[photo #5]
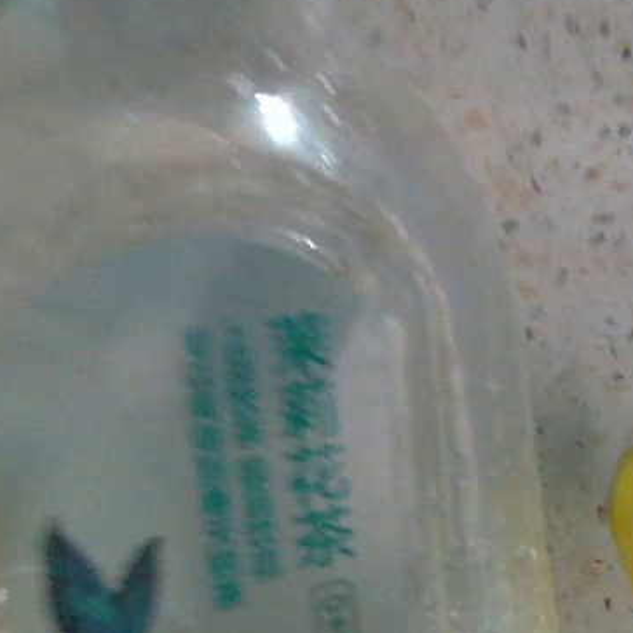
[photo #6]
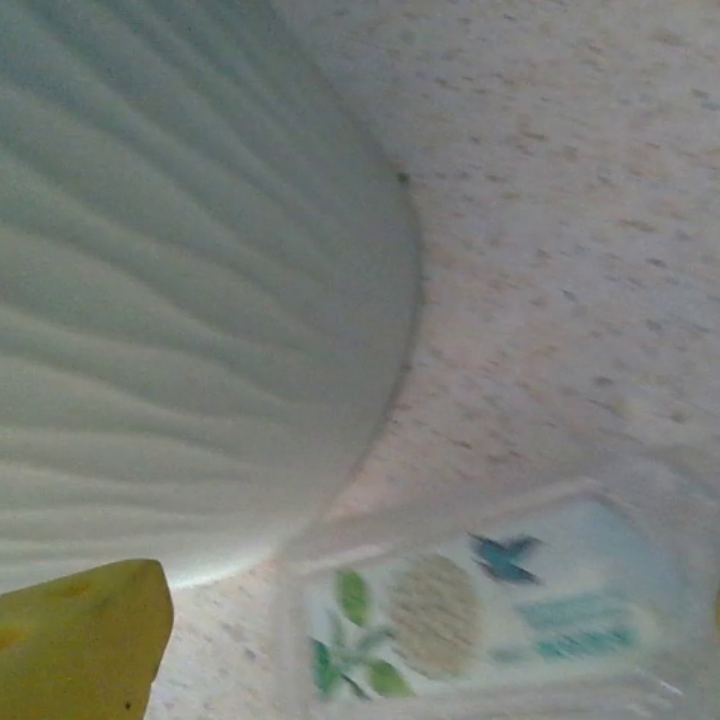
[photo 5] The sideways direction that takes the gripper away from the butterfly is right.
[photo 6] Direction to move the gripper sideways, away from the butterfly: left.
